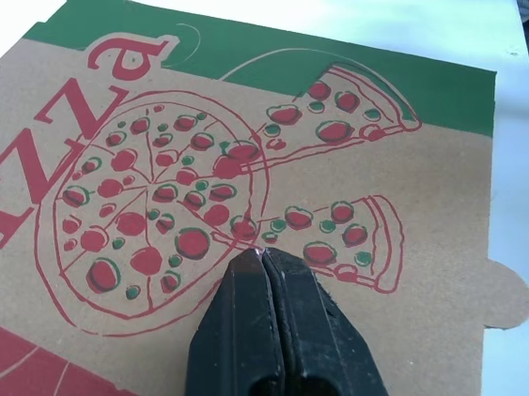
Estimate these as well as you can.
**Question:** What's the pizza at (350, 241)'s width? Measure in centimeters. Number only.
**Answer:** 3.6

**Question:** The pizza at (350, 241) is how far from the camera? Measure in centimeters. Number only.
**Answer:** 10.6

